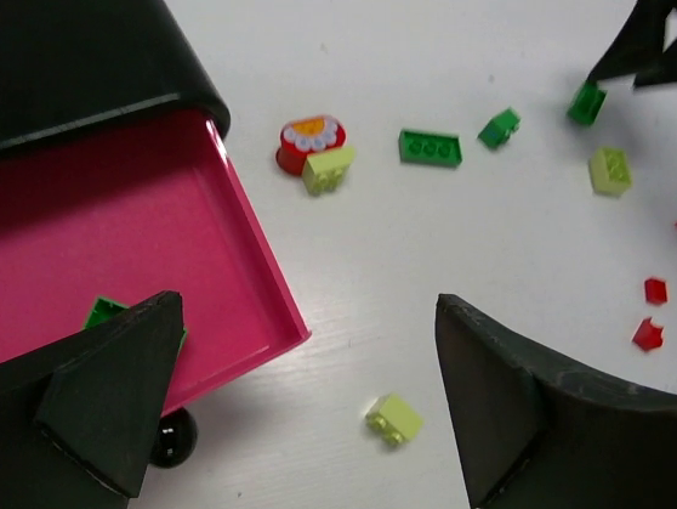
camera to pixel (316, 258) distance pls
Options: 75.2 centimetres | 42.2 centimetres | 134.1 centimetres | 23.6 centimetres
42.2 centimetres

What's the distance from my viewpoint to pixel (27, 145)?
Options: 29.1 centimetres | 20.6 centimetres
20.6 centimetres

I need the depth offset of pixel (348, 153) relative to pixel (34, 254), please.
Options: 9.0 centimetres | 19.5 centimetres
19.5 centimetres

Is pixel (94, 249) or is pixel (606, 174) the farther one from the camera?
Options: pixel (94, 249) | pixel (606, 174)
pixel (606, 174)

